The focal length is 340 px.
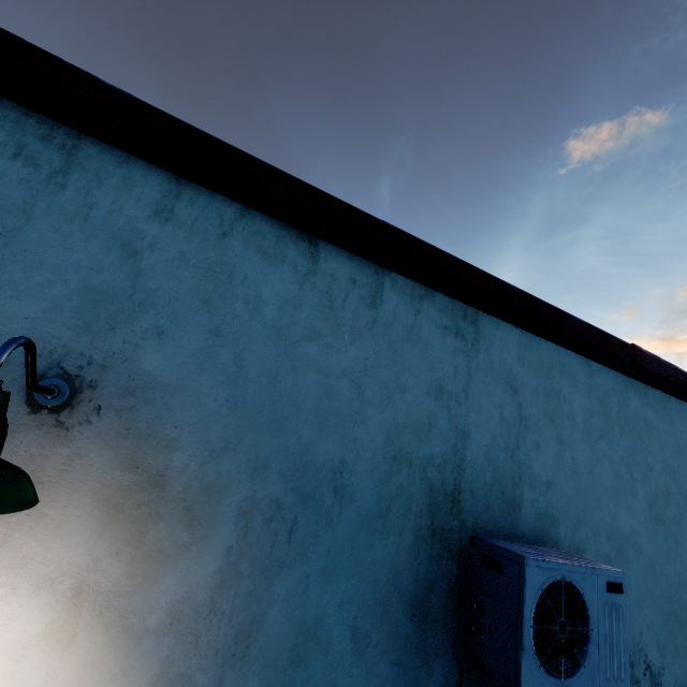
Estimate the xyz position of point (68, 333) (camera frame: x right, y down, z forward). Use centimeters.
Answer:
(-118, -4, 147)

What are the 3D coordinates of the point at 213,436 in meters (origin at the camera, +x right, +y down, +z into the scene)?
(-0.61, 0.44, 1.61)

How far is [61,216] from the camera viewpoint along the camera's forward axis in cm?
155

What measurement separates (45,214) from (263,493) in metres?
1.61

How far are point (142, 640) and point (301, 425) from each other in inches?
40.8

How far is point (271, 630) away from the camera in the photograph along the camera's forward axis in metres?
1.54

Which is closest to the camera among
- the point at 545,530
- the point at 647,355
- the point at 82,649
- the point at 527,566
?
the point at 82,649

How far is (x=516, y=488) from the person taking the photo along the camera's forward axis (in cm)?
228

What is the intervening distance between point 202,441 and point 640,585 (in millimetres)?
3303

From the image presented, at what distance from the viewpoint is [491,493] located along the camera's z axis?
7.17ft

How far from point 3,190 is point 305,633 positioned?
2392 millimetres

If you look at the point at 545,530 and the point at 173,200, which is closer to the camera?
the point at 173,200

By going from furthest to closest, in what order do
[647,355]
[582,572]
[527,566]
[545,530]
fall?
[647,355] → [545,530] → [582,572] → [527,566]

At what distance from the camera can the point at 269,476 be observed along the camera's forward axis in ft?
5.50

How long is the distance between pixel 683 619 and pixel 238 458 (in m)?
3.66

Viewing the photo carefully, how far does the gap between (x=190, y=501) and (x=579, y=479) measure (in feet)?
8.64

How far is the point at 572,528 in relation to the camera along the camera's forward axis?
7.88 feet

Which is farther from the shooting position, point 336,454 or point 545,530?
point 545,530

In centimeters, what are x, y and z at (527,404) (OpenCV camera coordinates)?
(133, 44, 248)

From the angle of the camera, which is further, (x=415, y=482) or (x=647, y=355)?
(x=647, y=355)

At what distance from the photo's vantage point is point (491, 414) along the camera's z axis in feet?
7.62

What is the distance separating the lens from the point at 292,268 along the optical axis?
196 cm

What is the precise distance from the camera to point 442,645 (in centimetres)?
185
